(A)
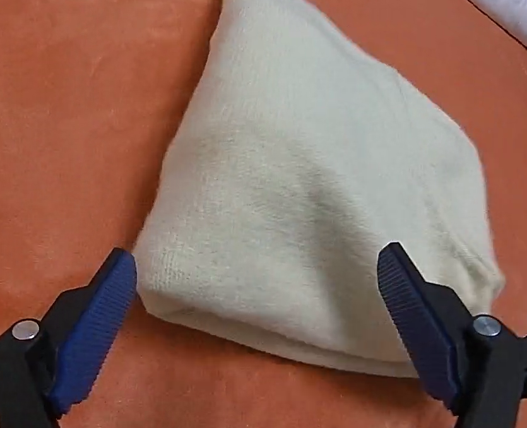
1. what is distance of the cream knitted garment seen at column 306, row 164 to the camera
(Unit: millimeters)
183 millimeters
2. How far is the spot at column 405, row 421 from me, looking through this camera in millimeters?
231 millimeters
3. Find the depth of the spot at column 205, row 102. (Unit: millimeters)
192 millimeters
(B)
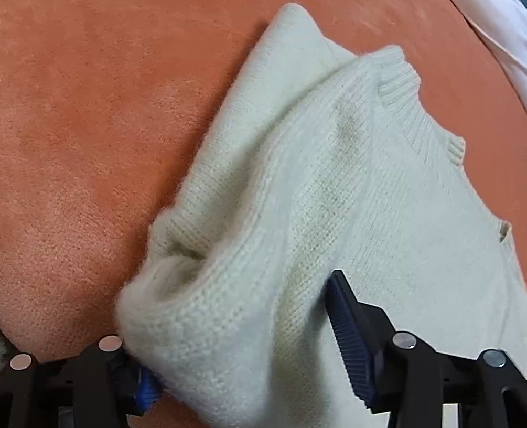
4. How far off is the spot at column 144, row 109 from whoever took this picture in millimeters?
127 millimeters
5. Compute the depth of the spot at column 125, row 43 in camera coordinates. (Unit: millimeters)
127 millimeters
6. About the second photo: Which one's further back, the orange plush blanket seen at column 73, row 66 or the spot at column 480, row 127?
the spot at column 480, row 127
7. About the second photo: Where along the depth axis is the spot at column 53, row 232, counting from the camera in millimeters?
100 millimeters
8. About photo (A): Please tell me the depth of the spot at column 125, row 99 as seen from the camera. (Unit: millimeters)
214 millimeters
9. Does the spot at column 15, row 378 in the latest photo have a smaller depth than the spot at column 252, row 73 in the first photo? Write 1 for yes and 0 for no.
1
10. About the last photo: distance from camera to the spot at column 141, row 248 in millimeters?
117 millimeters
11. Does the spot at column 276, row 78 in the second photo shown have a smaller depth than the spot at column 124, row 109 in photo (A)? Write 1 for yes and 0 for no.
1
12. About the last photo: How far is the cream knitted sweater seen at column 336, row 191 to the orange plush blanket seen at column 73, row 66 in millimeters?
127 millimeters
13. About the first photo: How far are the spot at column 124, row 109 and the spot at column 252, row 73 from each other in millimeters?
78 millimeters
